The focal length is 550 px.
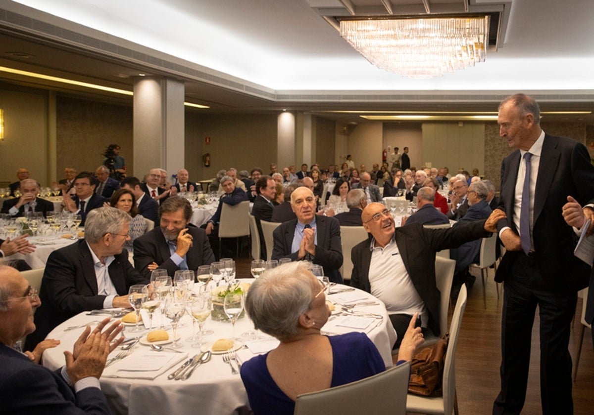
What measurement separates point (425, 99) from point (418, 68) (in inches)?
258

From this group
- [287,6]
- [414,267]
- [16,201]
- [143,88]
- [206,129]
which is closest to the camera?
[414,267]

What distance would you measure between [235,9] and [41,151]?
26.2 ft

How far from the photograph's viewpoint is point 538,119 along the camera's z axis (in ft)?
9.66

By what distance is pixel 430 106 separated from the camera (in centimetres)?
1638

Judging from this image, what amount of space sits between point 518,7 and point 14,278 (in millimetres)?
8149

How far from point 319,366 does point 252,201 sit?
355 inches

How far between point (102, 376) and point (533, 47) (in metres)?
11.7

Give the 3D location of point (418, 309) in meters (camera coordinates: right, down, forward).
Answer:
(0.81, 0.68, 3.67)

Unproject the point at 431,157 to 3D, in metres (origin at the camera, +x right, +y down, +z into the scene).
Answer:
(5.81, -2.14, 23.70)

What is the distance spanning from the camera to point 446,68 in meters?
8.85

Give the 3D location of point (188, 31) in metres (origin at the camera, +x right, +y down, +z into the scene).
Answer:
(-2.03, -3.30, 10.30)

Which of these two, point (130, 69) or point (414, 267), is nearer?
point (414, 267)

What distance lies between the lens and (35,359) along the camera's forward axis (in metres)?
2.41

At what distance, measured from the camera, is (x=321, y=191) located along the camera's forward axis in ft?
41.6

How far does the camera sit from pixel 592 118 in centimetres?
2150

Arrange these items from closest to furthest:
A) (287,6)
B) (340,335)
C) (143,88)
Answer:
(340,335) → (287,6) → (143,88)

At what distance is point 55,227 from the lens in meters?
5.80

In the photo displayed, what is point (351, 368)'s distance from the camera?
1.86 meters

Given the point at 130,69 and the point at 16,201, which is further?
the point at 130,69

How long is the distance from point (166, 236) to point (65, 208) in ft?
12.6

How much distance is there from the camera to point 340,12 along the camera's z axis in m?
7.30

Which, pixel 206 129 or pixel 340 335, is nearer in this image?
pixel 340 335
